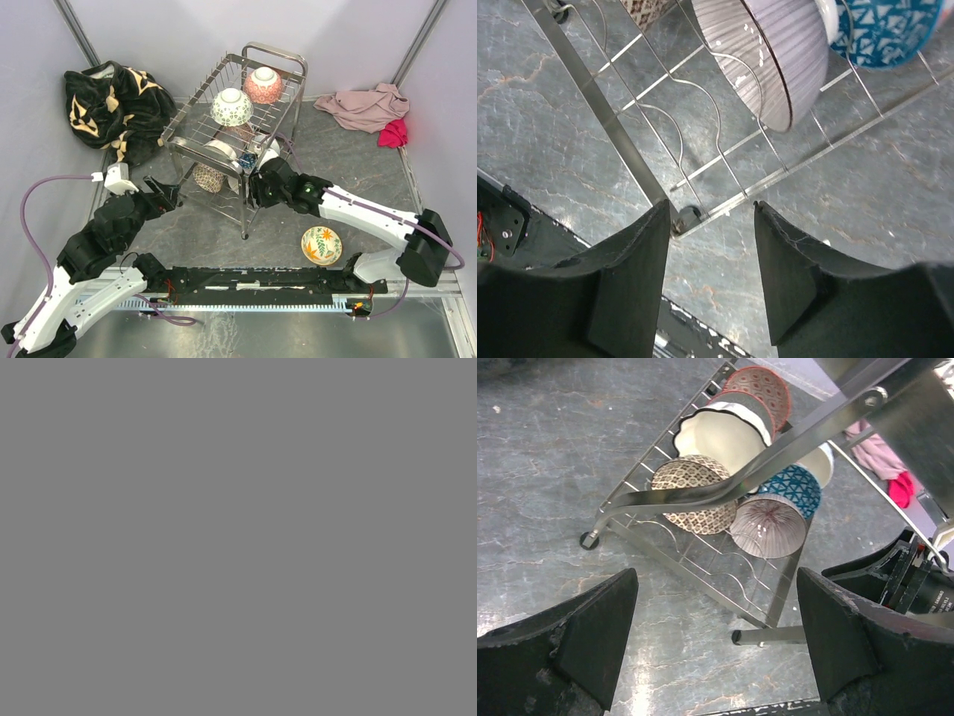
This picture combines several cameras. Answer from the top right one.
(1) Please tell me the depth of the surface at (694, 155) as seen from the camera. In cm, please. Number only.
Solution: 29.4
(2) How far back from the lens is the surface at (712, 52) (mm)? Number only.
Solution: 228
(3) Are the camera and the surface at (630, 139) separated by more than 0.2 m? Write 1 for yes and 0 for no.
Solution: 1
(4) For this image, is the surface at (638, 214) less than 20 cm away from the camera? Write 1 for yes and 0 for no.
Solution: 0
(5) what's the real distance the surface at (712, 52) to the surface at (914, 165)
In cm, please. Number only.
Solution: 19.2
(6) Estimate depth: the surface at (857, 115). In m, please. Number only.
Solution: 0.249
